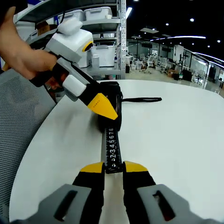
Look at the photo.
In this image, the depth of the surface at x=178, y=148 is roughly 0.154 m.
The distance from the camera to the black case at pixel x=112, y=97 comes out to 0.177 m.
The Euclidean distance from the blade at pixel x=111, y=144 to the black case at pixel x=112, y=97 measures 0.082 m.
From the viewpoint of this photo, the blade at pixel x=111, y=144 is 0.142 m away.
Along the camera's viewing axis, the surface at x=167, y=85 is 0.460 m out.
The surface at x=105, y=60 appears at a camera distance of 1.027 m.
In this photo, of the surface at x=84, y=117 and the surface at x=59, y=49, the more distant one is the surface at x=84, y=117.
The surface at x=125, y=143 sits 0.174 m from the camera.
